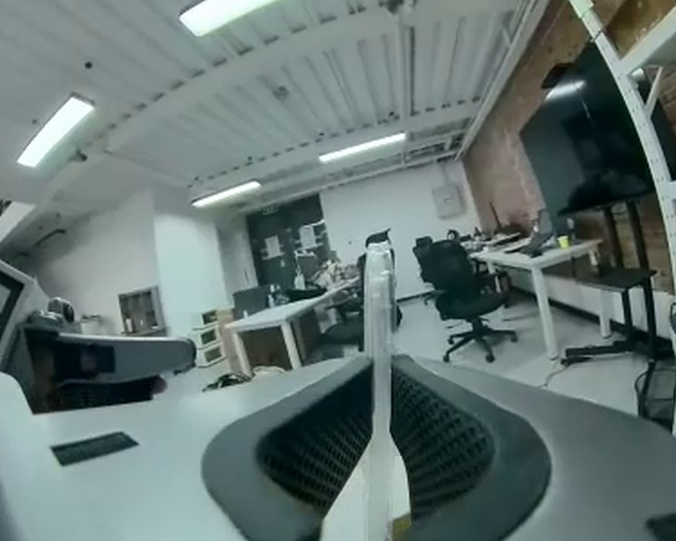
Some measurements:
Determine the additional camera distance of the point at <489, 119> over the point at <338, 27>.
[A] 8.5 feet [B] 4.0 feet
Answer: B
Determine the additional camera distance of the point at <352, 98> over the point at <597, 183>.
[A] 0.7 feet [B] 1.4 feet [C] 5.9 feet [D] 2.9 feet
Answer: C
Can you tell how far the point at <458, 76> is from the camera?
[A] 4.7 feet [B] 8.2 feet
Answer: B
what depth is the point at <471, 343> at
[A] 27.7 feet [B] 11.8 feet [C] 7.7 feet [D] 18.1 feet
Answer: C
